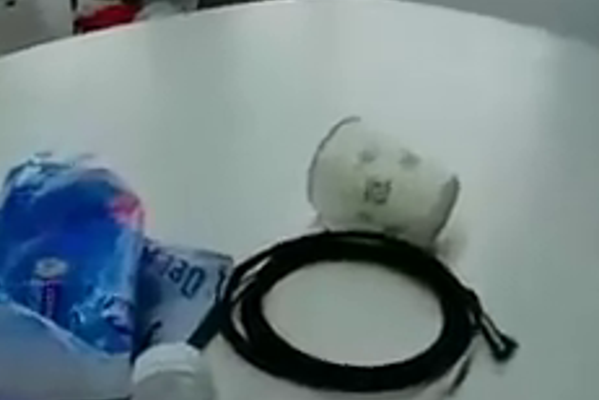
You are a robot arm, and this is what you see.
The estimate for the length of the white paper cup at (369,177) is 9 cm.
